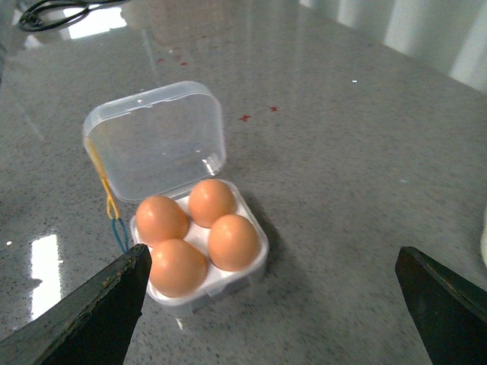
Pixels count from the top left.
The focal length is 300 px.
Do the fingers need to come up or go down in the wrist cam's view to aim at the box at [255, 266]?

down

